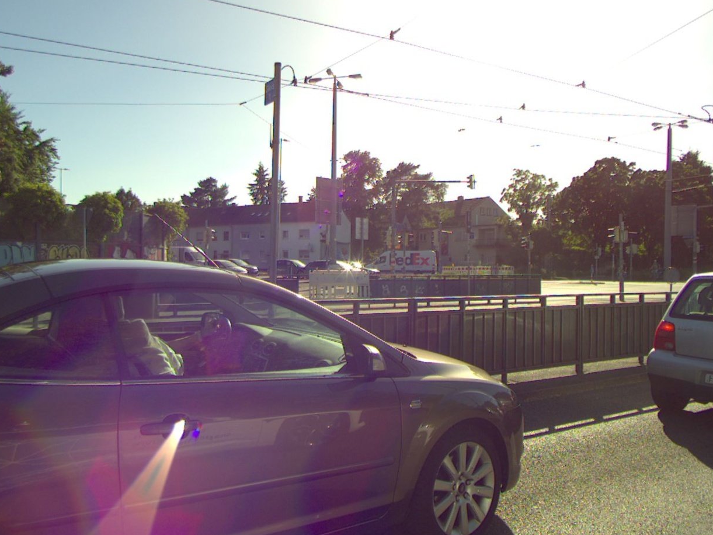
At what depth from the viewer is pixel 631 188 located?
219 ft

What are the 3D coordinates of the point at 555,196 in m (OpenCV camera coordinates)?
(23.51, -8.26, 71.85)

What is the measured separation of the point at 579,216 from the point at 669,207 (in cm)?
1819

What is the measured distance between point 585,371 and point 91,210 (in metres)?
21.2

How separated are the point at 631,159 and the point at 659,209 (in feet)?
67.4

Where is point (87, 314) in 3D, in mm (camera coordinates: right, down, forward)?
(-1396, 235, 2854)

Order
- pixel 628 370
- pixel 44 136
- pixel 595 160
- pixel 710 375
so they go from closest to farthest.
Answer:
pixel 710 375 → pixel 628 370 → pixel 44 136 → pixel 595 160

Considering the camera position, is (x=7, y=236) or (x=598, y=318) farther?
(x=7, y=236)

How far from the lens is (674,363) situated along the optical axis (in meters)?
5.89

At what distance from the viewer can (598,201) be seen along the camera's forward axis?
7037cm

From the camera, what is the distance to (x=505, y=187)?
78.2 meters

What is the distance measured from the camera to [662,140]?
51659 millimetres

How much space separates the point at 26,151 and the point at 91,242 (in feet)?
86.5

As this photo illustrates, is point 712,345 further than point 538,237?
No

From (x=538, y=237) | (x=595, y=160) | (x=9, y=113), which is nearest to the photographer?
(x=9, y=113)

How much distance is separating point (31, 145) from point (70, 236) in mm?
28906

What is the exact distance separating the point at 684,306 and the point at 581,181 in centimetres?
6988

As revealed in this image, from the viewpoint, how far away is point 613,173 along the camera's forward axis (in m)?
70.9

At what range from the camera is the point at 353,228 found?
2819 centimetres

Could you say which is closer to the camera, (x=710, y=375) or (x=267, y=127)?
(x=267, y=127)

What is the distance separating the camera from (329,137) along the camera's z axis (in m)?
34.8

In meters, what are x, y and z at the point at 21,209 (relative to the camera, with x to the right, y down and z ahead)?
(-12.55, -2.07, 20.29)

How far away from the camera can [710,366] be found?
5.66 m
